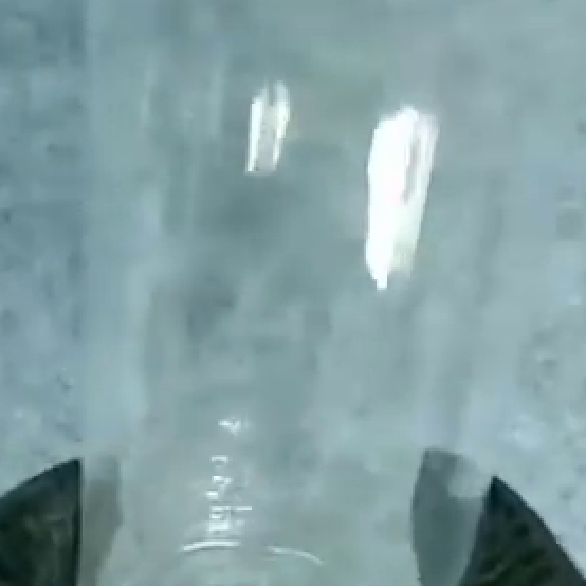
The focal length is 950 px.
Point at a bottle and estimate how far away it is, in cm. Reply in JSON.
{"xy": [324, 30], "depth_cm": 11.0}
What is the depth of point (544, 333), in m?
0.12
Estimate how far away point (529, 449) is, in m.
0.13
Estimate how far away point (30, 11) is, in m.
0.11
